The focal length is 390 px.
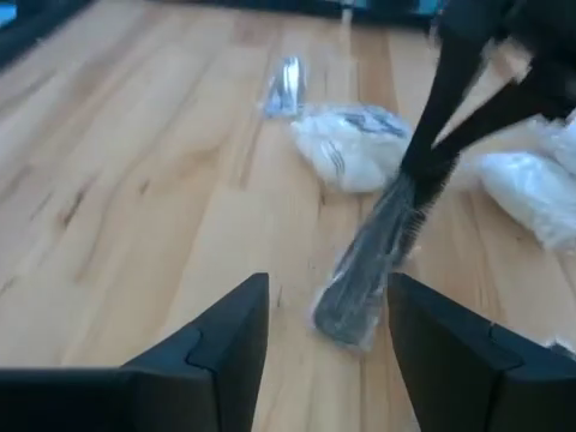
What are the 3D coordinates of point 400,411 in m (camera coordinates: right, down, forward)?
(0.050, 0.087, 0.170)

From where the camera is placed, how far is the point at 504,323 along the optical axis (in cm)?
20.1

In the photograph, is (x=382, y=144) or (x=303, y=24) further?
(x=303, y=24)

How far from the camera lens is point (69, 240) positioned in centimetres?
22.7

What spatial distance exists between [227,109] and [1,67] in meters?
0.217

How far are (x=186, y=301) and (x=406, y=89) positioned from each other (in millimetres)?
283

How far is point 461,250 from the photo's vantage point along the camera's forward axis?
23.4cm

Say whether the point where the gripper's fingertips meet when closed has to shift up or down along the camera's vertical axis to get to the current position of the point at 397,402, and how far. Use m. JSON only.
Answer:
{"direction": "down", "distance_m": 0.064}

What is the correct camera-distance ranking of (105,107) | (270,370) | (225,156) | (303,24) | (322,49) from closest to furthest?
1. (270,370)
2. (225,156)
3. (105,107)
4. (322,49)
5. (303,24)

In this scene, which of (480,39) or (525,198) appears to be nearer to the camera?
(480,39)

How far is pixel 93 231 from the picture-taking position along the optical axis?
0.233 metres

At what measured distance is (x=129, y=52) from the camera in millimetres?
389

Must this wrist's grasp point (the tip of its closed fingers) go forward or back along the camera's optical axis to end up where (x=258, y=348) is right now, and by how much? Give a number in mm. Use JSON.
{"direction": "back", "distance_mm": 23}

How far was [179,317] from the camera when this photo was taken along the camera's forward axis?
0.197 metres

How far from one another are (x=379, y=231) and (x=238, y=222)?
89 mm

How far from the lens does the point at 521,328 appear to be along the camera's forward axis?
0.199 m

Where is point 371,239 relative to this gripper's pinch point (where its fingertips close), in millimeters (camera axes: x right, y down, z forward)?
(30, -8, 89)

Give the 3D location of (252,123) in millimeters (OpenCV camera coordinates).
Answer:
(-28, -75, 316)

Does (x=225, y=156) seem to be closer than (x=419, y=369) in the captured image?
No

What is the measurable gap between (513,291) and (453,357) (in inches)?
6.92

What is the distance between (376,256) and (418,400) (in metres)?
0.114

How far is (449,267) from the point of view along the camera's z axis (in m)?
0.225

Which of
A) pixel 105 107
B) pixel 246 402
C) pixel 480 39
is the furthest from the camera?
pixel 105 107

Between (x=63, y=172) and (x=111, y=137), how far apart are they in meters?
0.045

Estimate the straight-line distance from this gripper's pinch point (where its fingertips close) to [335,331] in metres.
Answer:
0.090

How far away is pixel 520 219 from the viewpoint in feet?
0.790

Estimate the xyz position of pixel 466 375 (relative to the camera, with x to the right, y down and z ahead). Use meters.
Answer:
(0.031, 0.028, 0.066)
